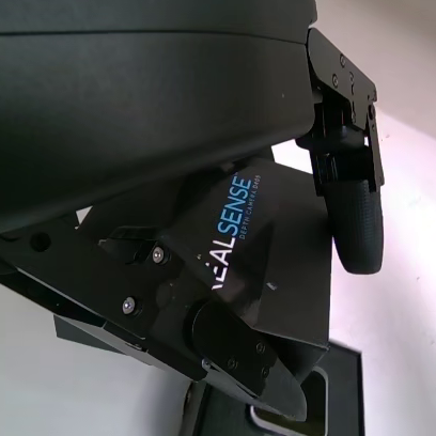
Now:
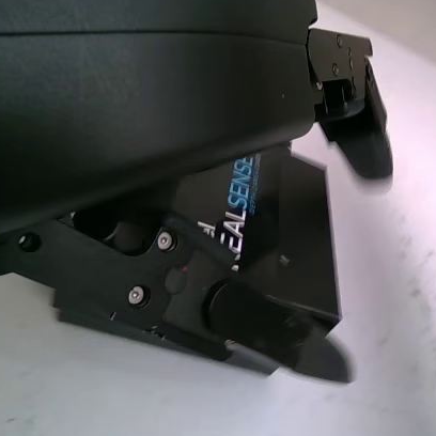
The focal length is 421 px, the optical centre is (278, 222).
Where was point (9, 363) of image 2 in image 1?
out of view
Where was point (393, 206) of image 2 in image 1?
[431, 337]
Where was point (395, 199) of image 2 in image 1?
[434, 328]
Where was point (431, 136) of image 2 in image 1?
out of view
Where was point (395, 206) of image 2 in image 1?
[433, 337]
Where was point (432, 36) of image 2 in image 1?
out of view
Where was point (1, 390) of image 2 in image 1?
out of view
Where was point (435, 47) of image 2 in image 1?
out of view
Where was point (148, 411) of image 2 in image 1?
out of view
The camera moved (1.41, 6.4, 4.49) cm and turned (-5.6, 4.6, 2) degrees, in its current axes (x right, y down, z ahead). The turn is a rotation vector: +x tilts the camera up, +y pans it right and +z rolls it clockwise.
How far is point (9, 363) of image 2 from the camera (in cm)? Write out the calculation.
Match in image 1: out of view, so can't triangulate
Estimated depth ≈ 13.1 cm
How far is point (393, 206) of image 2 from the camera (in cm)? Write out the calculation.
Match in image 1: (431, 337)
Lens distortion: small
Without the rotation = (431, 337) rotated by (5.6, -4.6, -2) degrees = (394, 287)
Parallax in y = 287 − 206 = 81 px
Pixels from centre = 287 − 222 = 65 px
Depth = (focal length × move down − pixels from centre × move ahead) ÷ parallax = (421 × 6.4 − 65 × 4.49) ÷ 81 = (2694.4 − 291.85) ÷ 81 = 2402.55 ÷ 81 = 29.7 cm
